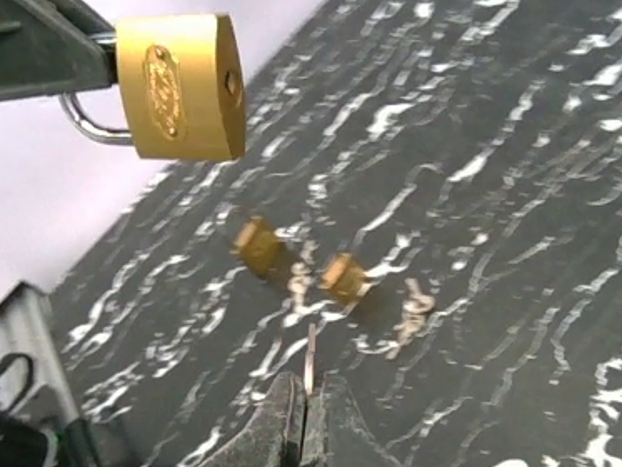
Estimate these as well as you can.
Prompt: What's the camera-distance offset of point (346, 261) beyond point (494, 327)? Report lengths in centimetres. Return JSON.
Response: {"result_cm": 8.0}

Prompt: I need the depth offset of point (274, 59) relative to point (476, 162), please. Report lengths in centimetres. Return JSON.
Response: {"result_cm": 30.8}

Prompt: Along the viewing direction, how far away is point (292, 284)? Report lengths in centimetres. Return JSON.
Response: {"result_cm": 55.1}

Prompt: What's the distance to point (381, 262) from the camera position? Report lengths in centimetres. Return JSON.
Response: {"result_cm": 50.6}

Prompt: distance camera point (442, 149)
Report lengths in centimetres. Return JSON.
Response: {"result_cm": 54.3}

Prompt: What is the true 3D distance from point (292, 284) to point (381, 262)? Report lengths in centimetres. Return JSON.
Response: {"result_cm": 7.9}

